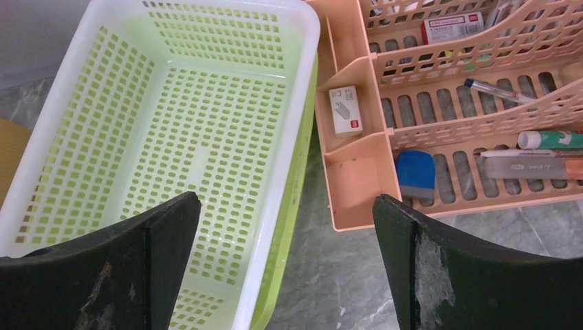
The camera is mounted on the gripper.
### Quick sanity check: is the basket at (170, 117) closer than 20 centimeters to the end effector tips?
No

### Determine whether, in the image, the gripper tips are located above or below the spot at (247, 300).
Above

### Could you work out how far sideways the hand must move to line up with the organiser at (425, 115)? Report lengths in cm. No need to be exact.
Right 16 centimeters

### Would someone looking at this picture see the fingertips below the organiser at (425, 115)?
Yes

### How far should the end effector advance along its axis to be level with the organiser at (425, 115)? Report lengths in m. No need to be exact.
Around 0.20 meters

